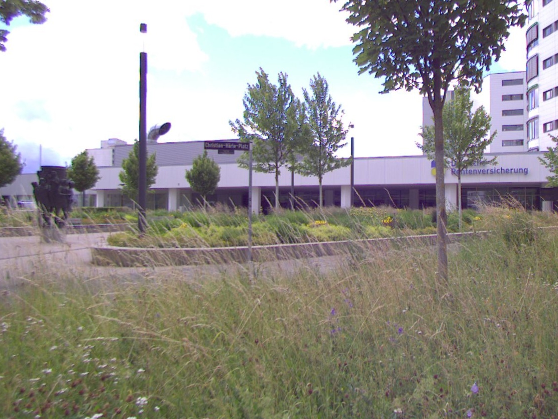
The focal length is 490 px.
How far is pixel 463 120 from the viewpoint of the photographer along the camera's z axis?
19.4 metres

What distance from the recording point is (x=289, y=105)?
19.9m

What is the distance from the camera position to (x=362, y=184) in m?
47.0

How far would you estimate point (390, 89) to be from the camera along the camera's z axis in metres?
6.04

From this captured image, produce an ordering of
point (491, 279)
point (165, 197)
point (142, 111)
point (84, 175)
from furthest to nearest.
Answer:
1. point (165, 197)
2. point (84, 175)
3. point (142, 111)
4. point (491, 279)

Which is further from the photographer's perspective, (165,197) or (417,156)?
(165,197)

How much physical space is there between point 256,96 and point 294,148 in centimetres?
259

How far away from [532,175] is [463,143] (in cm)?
2265

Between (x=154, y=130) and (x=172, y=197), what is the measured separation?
16.8 m

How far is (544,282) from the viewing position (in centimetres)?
624

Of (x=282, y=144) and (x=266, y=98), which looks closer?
(x=266, y=98)

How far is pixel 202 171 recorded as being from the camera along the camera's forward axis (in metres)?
42.9

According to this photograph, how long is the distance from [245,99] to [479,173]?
26.1m

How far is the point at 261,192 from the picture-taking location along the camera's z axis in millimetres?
51216

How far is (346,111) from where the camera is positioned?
23.1 meters

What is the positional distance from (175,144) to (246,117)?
150ft

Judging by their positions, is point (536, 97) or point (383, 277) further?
point (536, 97)

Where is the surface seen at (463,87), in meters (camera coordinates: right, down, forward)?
(2.20, -1.39, 5.63)

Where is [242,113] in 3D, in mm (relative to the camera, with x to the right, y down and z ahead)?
(-1441, -3816, 20718)

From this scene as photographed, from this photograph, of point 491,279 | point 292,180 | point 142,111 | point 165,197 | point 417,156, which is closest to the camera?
point 491,279

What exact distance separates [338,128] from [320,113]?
4.52 ft

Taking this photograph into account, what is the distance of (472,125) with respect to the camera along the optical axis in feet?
65.5

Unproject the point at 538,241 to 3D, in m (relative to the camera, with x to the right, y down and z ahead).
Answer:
(4.37, 0.52, 7.85)
